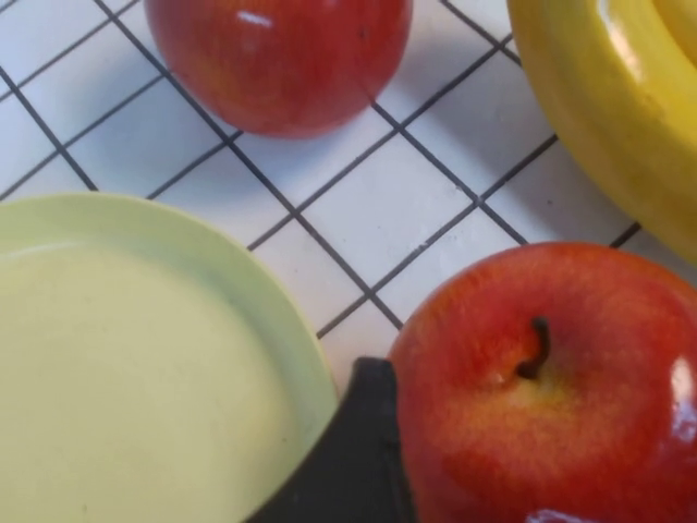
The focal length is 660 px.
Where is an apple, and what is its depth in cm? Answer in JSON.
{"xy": [281, 68], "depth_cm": 18.8}
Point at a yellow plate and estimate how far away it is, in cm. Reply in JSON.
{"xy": [168, 391], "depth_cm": 21.0}
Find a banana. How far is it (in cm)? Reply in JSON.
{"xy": [611, 70], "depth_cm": 18.0}
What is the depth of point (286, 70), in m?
0.19
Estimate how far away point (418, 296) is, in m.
0.22
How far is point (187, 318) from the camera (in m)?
0.22
